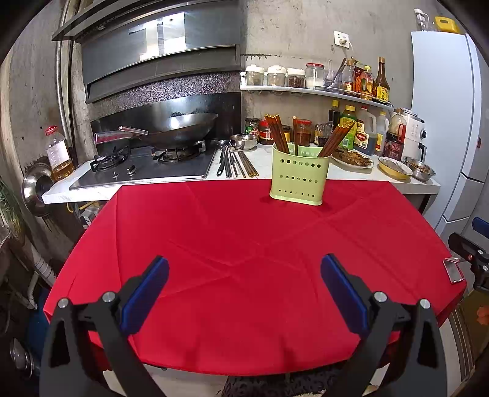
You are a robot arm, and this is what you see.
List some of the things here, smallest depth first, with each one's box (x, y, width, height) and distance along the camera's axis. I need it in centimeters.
1. brown wooden chopsticks: [317, 120, 38, 37]; 30.8 cm
2. brown wooden chopsticks: [264, 114, 25, 40]; 33.7 cm
3. green plastic utensil holder: [270, 143, 60, 63]; 43.9 cm
4. black wok: [94, 113, 124, 37]; 58.2 cm
5. glass spice jar: [287, 68, 19, 20]; 66.4 cm
6. black gas stove: [69, 141, 148, 49]; 72.4 cm
7. green labeled bottle: [339, 105, 19, 45]; 78.0 cm
8. stainless steel bowl: [230, 134, 27, 16]; 78.5 cm
9. plastic oil bottle: [354, 105, 23, 50]; 79.9 cm
10. glass spice jar: [294, 118, 18, 28]; 82.5 cm
11. glass spice jar: [244, 118, 15, 24]; 83.5 cm
12. glass spice jar: [258, 120, 16, 25]; 85.9 cm

